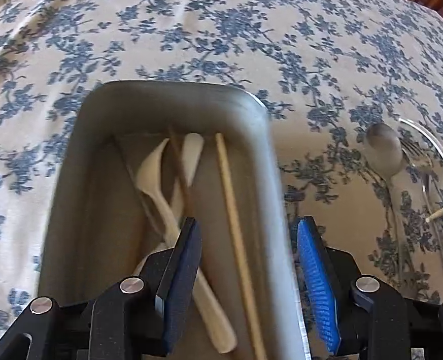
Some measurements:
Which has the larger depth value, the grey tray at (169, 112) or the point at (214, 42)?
the point at (214, 42)
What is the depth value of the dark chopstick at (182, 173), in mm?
221mm
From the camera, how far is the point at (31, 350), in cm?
5.6cm
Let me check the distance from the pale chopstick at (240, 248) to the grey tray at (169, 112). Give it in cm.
10.6cm
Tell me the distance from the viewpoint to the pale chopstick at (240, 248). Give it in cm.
19.8cm
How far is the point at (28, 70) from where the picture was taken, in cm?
26.9cm
